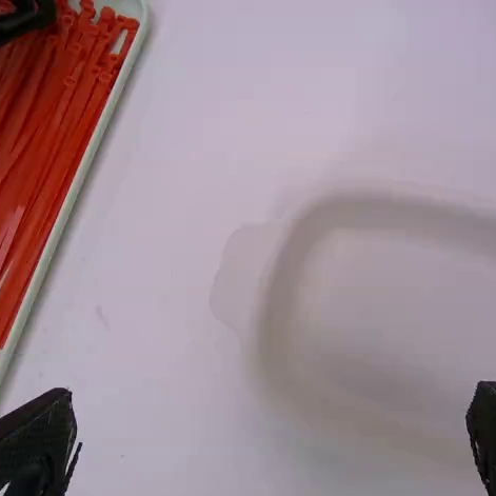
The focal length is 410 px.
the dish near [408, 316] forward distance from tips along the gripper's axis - 141 mm
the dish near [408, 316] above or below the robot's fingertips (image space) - Above
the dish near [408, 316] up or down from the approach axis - Down
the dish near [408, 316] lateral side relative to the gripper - Right
